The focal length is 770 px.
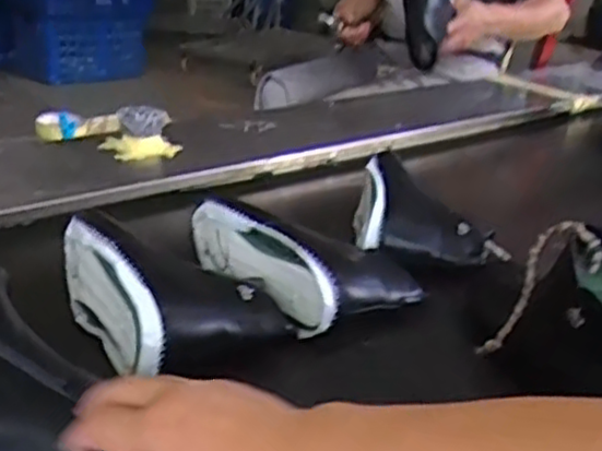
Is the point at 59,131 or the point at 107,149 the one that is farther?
the point at 59,131

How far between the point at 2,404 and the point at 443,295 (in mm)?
451

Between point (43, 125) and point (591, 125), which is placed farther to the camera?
point (591, 125)

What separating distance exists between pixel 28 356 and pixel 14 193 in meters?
0.405

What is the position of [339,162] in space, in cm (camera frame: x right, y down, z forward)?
(5.9, -9.8, 119.8)

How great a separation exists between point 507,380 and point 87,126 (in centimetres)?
91.1

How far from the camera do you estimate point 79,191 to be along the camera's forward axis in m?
0.903

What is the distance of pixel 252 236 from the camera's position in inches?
29.82

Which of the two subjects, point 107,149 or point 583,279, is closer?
point 583,279

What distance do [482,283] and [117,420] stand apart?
19.65 inches

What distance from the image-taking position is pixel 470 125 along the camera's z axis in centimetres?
151.3

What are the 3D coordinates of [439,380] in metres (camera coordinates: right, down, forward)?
(0.127, 0.142, 0.697)

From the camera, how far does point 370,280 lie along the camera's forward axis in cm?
73.4

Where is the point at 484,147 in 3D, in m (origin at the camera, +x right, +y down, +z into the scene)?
(0.360, -0.152, 1.513)

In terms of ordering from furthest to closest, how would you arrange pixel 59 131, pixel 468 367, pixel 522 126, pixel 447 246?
pixel 522 126
pixel 59 131
pixel 447 246
pixel 468 367

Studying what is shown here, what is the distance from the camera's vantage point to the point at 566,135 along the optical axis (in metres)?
1.722

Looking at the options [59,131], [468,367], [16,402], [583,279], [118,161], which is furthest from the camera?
[59,131]

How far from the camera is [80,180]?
942 mm

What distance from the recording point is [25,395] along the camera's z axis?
51.4 centimetres

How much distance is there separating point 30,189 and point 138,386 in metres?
0.574

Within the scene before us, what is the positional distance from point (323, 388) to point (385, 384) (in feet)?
0.189

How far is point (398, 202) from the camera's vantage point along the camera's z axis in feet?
2.886

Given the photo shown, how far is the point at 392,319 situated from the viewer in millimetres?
756
